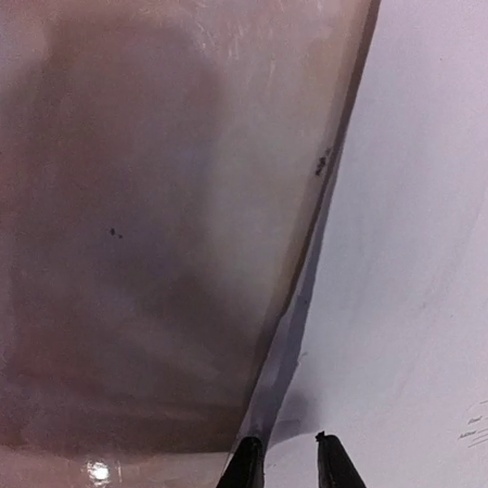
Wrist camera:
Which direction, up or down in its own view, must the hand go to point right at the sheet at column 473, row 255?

up

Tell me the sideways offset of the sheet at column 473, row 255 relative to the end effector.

0.052 m to the right

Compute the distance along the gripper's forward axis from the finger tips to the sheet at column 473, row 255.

0.028 m

